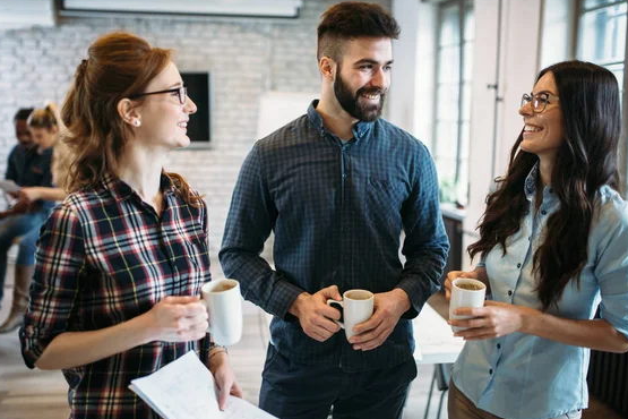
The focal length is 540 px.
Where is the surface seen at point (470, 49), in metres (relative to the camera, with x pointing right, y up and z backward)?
(1.43, 1.46, -4.94)

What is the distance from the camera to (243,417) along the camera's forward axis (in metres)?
1.12

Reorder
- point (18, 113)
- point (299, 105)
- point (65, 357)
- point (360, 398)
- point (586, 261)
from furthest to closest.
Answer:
point (299, 105)
point (18, 113)
point (360, 398)
point (586, 261)
point (65, 357)

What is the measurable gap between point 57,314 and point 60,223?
17 centimetres

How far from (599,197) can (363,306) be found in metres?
0.62

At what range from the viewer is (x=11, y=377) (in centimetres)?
334

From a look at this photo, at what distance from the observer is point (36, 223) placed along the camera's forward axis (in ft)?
12.8

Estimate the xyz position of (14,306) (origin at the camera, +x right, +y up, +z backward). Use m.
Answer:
(-2.26, -0.73, -4.04)

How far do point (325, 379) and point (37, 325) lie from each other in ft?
2.48

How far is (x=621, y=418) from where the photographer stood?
2907 mm

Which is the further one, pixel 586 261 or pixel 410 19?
pixel 410 19

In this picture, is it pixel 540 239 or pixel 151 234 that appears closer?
pixel 151 234

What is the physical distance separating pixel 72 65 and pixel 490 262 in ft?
19.3

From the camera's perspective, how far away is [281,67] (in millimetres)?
6333

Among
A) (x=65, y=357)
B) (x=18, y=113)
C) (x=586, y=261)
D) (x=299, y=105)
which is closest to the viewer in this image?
(x=65, y=357)

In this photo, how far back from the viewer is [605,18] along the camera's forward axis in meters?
3.31

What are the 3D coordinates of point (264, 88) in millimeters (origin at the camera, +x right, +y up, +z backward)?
(-586, 1417, -6332)

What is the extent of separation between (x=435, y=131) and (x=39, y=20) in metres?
4.42

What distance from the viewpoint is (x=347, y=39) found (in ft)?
4.70

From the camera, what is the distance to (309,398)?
4.83ft

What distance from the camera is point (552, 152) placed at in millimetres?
1370

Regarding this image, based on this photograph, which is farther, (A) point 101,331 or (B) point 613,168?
(B) point 613,168

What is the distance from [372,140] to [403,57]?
4.77 meters
